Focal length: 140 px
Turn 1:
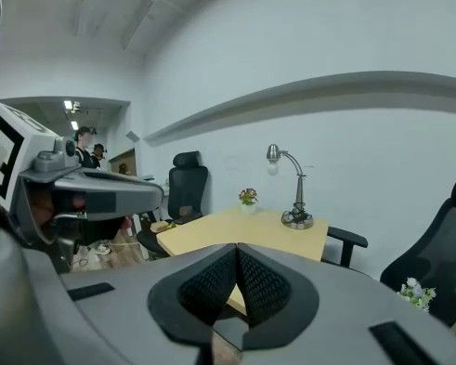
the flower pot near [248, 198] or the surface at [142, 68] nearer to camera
flower pot near [248, 198]

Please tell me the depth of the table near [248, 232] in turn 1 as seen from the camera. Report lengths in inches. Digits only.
24

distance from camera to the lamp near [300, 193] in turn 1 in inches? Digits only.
24

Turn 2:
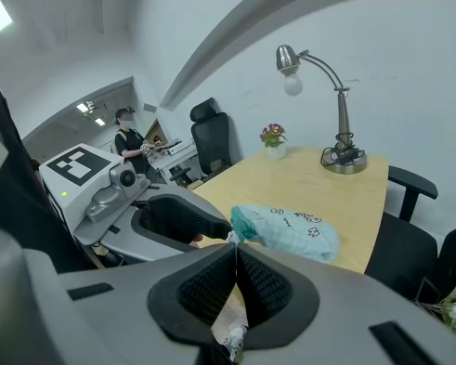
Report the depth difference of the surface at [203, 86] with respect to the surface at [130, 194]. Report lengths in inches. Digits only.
40

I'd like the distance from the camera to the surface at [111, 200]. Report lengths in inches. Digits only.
5

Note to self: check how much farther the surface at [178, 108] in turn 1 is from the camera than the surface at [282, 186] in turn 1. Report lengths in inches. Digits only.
17

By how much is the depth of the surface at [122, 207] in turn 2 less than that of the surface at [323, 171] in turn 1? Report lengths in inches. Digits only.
25

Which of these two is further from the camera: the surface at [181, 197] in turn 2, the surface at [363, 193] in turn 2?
surface at [363, 193] in turn 2

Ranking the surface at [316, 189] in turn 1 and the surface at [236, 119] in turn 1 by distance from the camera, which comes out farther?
surface at [236, 119] in turn 1

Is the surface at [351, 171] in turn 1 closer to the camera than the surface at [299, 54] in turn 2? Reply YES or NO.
NO.

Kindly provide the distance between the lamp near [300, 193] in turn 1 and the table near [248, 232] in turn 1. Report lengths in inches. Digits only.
12

